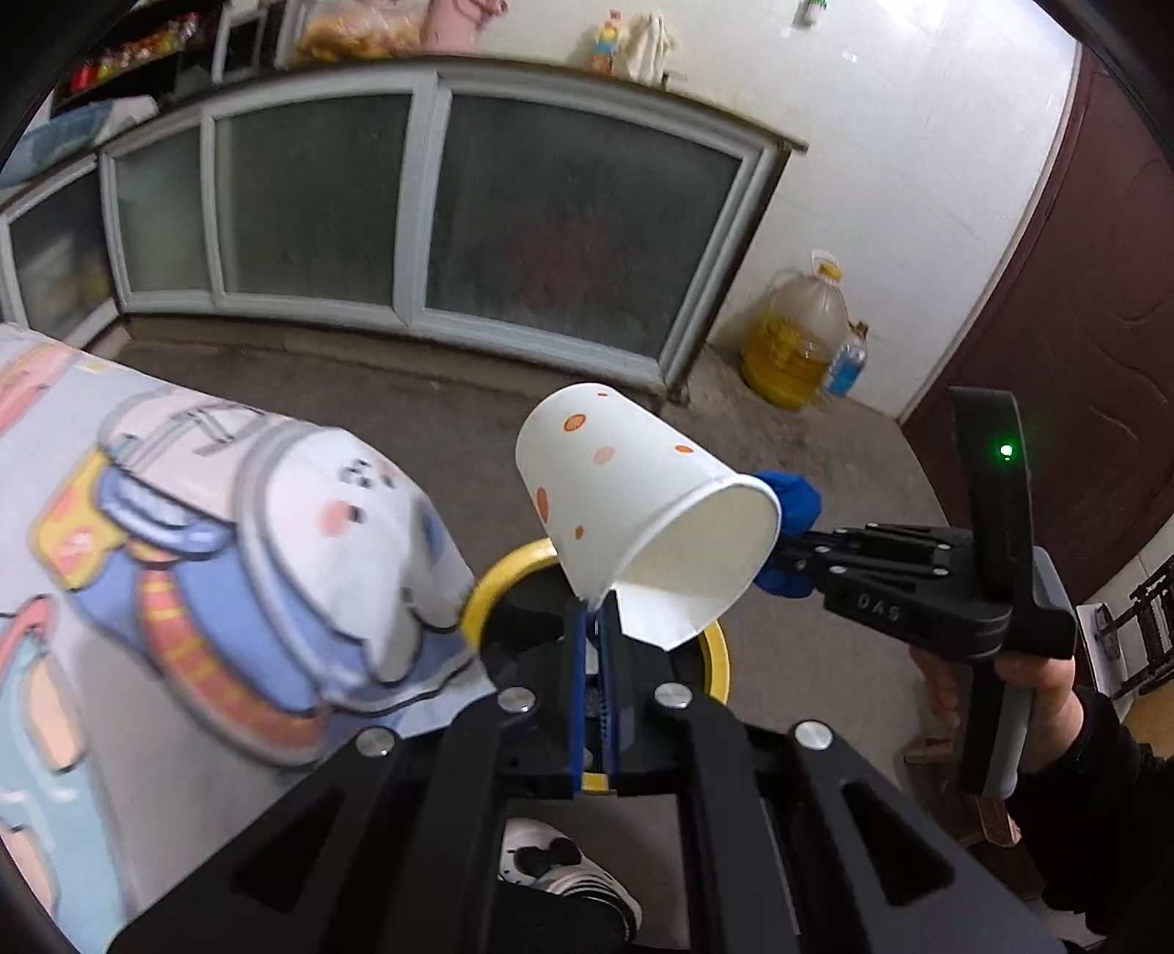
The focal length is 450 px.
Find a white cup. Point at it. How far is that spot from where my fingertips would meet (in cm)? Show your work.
Where the fingertips would meet: pixel (586, 618), depth: about 13.1 cm
White cup: pixel (642, 514), depth: about 11.4 cm
Forward = object depth - fingertip depth = 11.4 - 13.1 = -1.7 cm
Right of the fingertips: about 1.4 cm
Down from the fingertips: about -3.1 cm
Distance = sqrt(forward^2 + right^2 + down^2) = sqrt((-1.7)^2 + 1.4^2 + (-3.1)^2) = 3.8 cm
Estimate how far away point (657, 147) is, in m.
0.606
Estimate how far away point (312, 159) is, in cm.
58.4
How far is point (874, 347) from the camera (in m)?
1.385
